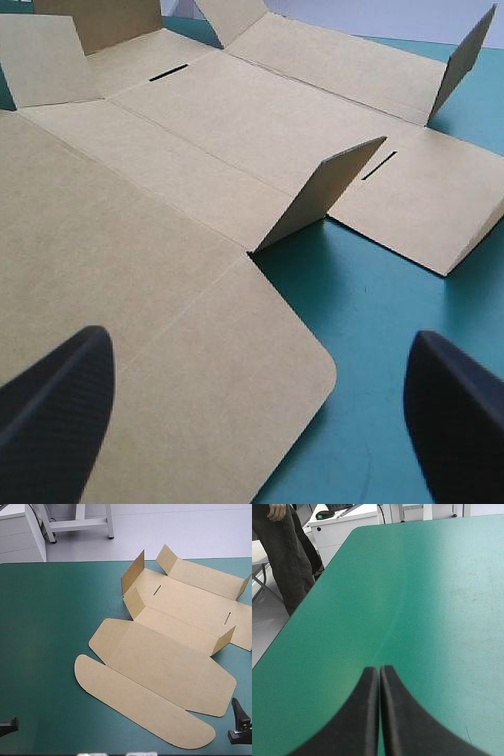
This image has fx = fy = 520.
How big is the gap between the gripper tips and the box @ [182, 158] (inches)?
Answer: Roughly 14.4 inches.
